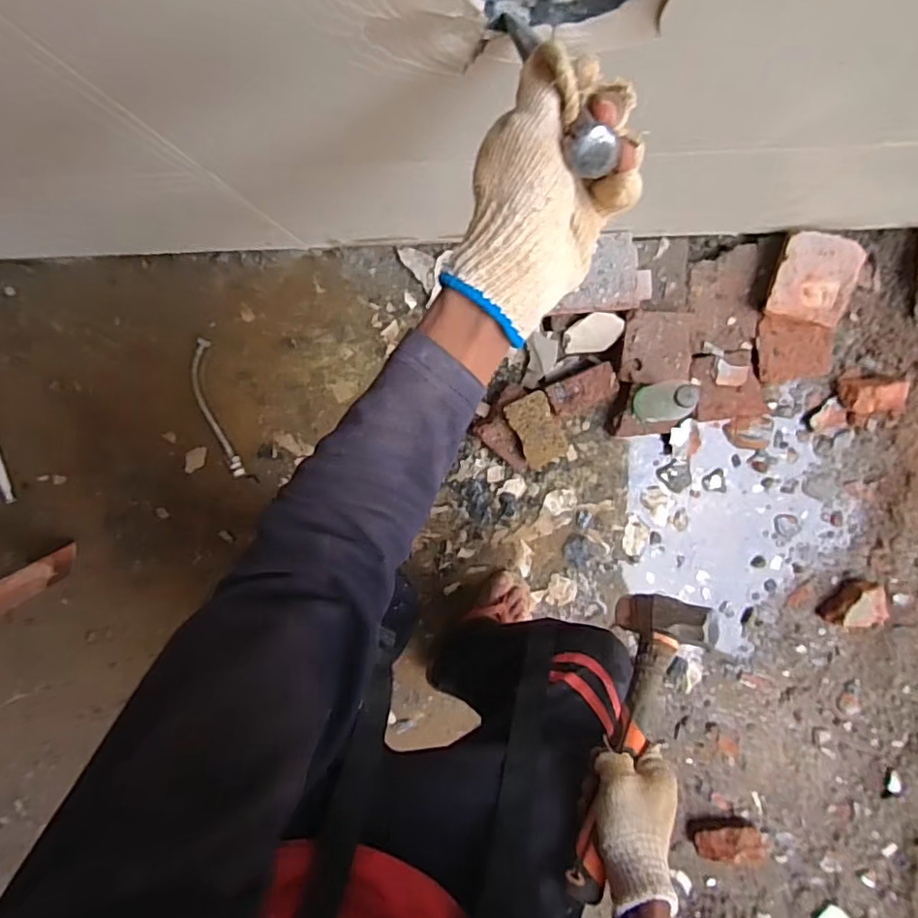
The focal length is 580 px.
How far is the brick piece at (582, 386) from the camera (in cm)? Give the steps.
Opposite edges: (550, 406), (617, 377)
Physical span ≈ 11.3 cm
Span in the image = sqrt((617 - 550)^2 + (406 - 377)^2) = 73 px
Depth = focal length * physical span / span in the image = 580 * 11.3 / 73 = 89.8 cm
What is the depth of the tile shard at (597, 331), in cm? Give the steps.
Opposite edges: (563, 336), (624, 330)
Physical span ≈ 9.5 cm
Span in the image = sqrt((624 - 563)^2 + (336 - 330)^2) = 61 px
Depth = focal length * physical span / span in the image = 580 * 9.5 / 61 = 90.3 cm
